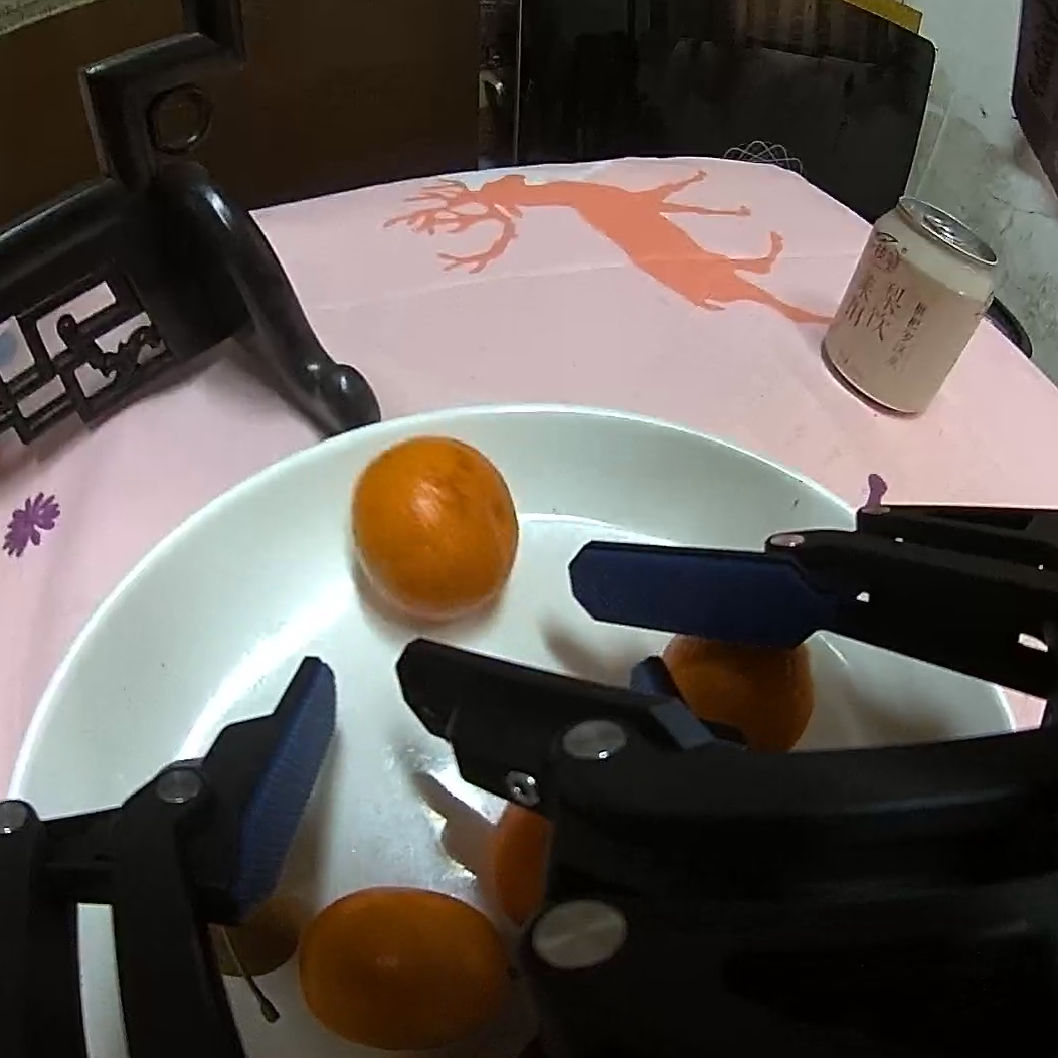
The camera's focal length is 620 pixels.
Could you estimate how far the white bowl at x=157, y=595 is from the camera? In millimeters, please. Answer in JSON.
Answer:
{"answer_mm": 135}
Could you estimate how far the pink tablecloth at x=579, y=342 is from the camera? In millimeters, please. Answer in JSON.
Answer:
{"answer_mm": 251}
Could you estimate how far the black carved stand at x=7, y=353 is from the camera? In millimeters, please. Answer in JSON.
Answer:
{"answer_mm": 159}
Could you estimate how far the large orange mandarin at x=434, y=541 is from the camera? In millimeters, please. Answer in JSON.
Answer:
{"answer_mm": 137}
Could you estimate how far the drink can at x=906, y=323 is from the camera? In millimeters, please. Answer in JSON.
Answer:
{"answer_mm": 211}
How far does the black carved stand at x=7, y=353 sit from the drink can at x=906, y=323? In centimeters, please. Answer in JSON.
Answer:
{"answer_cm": 34.8}
